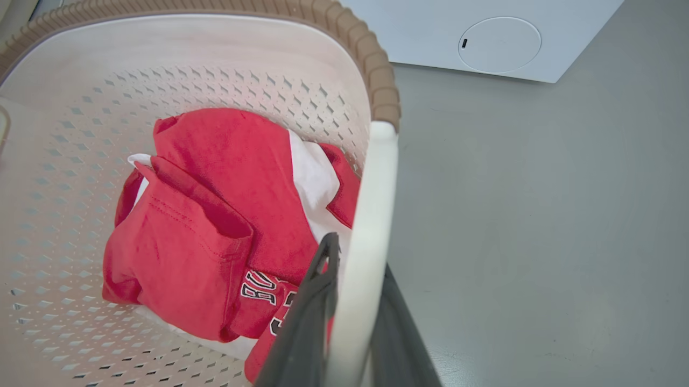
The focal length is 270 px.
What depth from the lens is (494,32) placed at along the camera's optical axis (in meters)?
0.188

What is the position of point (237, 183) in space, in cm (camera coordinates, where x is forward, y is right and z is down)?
(19.1, -7.7, -0.7)

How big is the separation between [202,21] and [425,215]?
0.197 metres

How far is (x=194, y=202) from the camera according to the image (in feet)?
0.593

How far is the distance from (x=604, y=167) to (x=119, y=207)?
1.321ft

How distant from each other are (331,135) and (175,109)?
137 millimetres

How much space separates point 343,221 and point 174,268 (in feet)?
0.395

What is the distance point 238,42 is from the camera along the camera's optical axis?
14.5cm

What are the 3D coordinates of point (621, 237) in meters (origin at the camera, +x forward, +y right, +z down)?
(0.179, 0.196, 0.032)

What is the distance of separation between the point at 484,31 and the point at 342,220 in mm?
172

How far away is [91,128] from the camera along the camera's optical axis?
21.2 cm

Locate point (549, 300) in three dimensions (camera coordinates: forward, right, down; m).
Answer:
(0.186, 0.147, 0.078)

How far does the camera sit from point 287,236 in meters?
0.178

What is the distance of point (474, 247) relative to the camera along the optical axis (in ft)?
0.672

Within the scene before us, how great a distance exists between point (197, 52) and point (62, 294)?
219 mm

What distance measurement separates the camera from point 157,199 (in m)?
0.180

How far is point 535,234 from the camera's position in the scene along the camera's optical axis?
195 millimetres

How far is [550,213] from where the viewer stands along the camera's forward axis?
0.194 m
